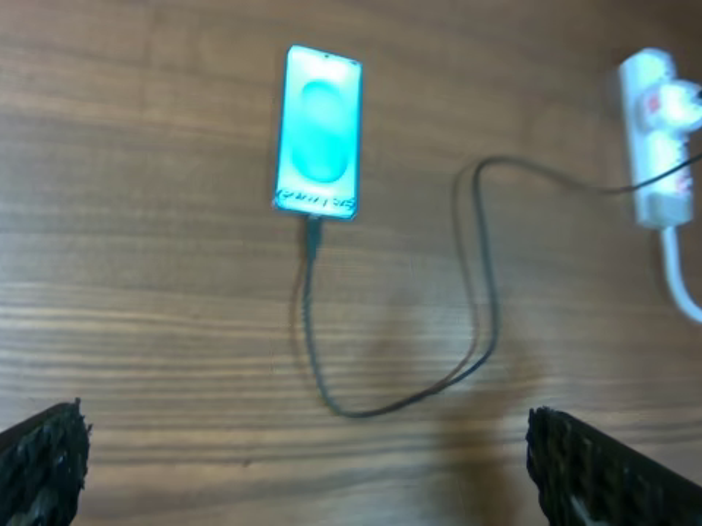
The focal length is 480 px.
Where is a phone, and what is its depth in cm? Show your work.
Location: (321, 122)
Edge pixels: (281, 129), (358, 135)
Span in the image = sqrt((358 - 281)^2 + (135 - 129)^2) = 77 px
Real span ≈ 6.7 cm
Depth = focal length * real span / span in the image = 480 * 6.7 / 77 = 41.8 cm
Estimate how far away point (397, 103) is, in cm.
43.9
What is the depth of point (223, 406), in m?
0.34
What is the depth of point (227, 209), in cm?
36.6
